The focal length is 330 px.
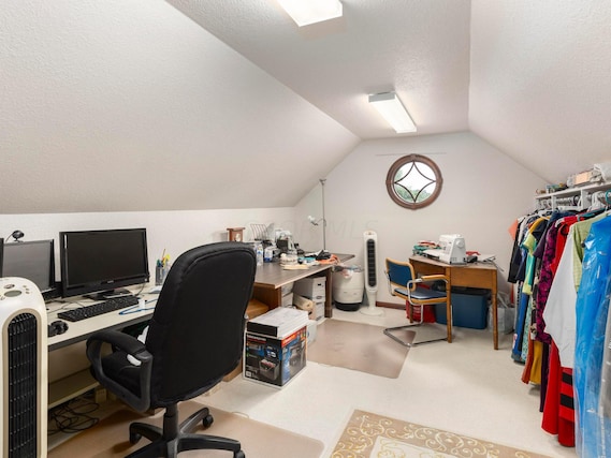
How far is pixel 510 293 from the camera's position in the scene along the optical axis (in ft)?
12.6

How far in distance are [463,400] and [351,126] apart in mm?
2847

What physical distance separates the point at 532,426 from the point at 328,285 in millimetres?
2428

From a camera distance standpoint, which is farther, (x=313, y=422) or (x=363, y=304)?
(x=363, y=304)

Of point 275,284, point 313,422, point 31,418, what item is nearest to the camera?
point 31,418

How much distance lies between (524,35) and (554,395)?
1.91 metres

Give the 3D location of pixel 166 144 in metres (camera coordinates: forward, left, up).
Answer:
(2.27, 0.95, 0.58)

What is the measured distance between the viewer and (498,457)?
5.70 ft

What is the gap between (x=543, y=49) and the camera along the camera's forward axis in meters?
1.53

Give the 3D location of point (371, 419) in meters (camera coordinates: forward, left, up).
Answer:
(2.06, -0.41, -1.20)

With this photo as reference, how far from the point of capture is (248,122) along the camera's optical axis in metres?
2.61

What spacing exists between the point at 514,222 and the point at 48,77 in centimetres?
422

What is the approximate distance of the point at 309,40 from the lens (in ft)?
6.15

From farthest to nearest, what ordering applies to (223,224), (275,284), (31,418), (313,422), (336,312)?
(336,312) → (223,224) → (275,284) → (313,422) → (31,418)

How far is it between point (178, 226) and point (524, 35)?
284 centimetres

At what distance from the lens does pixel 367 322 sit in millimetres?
3916

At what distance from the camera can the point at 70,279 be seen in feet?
6.74

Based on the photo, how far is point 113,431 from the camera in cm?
199

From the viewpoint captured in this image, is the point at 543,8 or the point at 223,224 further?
the point at 223,224

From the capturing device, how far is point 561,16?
1281mm

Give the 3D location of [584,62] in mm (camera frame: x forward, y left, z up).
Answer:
(1419, -1214, 724)

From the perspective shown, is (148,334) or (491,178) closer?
(148,334)

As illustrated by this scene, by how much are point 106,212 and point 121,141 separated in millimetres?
733
